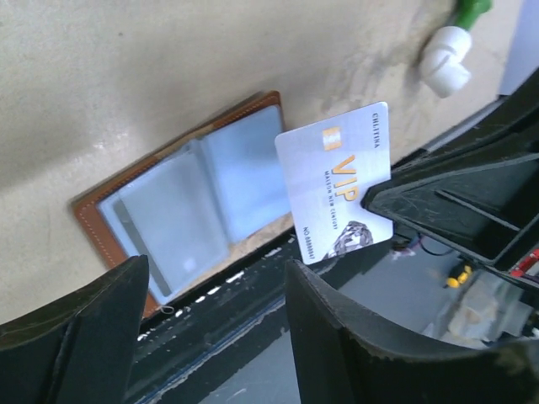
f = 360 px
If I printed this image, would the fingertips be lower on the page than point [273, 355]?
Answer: no
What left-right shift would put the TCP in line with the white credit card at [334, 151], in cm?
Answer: right by 5.5
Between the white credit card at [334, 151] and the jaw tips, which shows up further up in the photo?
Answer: the white credit card at [334, 151]
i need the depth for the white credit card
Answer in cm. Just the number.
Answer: 17.1
